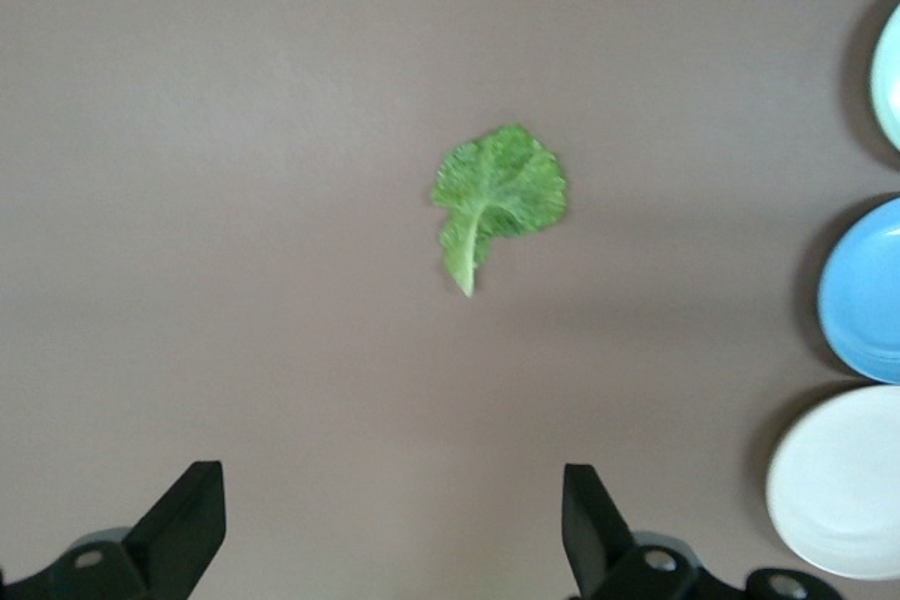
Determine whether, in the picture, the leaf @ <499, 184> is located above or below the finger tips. above
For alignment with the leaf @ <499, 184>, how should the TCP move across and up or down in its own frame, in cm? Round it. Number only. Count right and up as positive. [8, 12]
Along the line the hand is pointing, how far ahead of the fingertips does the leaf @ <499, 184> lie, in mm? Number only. 422
